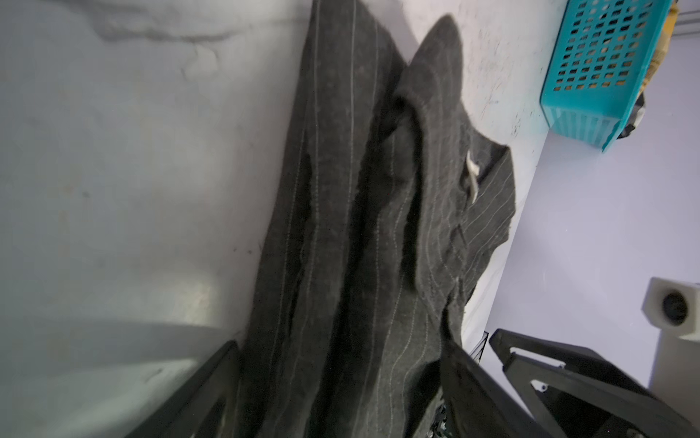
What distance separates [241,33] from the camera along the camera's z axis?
0.232 feet

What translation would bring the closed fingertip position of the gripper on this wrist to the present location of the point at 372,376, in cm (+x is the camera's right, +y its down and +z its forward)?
(1.0, -0.1, -1.2)

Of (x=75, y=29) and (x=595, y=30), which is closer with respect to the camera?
(x=75, y=29)

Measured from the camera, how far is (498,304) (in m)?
0.663

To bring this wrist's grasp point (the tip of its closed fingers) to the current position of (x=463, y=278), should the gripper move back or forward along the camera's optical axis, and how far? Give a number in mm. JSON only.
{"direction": "forward", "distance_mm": 79}

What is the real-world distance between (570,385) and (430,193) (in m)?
0.169

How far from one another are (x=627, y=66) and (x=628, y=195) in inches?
13.44

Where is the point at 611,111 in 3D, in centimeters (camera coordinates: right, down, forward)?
(36.5, -13.3, 33.4)

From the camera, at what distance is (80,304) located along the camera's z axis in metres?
0.060

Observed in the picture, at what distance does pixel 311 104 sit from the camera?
0.075 meters

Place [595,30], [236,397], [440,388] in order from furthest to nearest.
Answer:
[595,30], [440,388], [236,397]

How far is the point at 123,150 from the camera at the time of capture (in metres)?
0.059

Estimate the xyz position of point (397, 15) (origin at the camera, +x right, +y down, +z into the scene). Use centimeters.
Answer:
(2.5, -8.8, 11.5)

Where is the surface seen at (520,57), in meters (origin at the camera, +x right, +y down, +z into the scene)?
(0.195, -0.165, 0.272)

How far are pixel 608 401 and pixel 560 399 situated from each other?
0.079 ft

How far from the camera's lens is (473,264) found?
0.175 meters

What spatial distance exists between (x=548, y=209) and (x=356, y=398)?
71.2cm

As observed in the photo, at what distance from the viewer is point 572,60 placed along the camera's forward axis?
1.190 ft

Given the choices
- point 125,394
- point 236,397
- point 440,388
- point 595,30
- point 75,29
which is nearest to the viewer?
point 75,29

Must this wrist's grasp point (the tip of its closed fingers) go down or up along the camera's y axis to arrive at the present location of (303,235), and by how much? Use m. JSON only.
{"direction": "up", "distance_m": 0.044}

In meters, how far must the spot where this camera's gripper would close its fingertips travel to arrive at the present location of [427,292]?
0.047

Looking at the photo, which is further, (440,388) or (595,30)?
(595,30)

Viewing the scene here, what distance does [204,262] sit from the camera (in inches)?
3.13

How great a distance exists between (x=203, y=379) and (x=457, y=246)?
0.121m

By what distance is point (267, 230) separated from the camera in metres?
0.094

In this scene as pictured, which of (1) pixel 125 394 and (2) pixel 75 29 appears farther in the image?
(1) pixel 125 394
